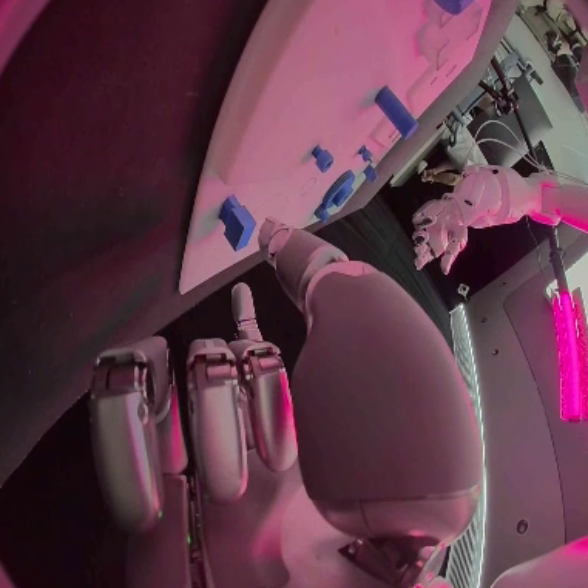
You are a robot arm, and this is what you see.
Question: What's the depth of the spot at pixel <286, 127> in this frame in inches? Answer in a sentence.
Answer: Seen from the camera, the spot at pixel <286, 127> lies at a depth of 4.1 inches.

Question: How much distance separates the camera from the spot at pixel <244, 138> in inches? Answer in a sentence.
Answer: The image puts the spot at pixel <244, 138> at a depth of 3.5 inches.

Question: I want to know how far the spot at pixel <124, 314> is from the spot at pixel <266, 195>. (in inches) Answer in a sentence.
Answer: The 3D distance between the spot at pixel <124, 314> and the spot at pixel <266, 195> comes to 5.6 inches.

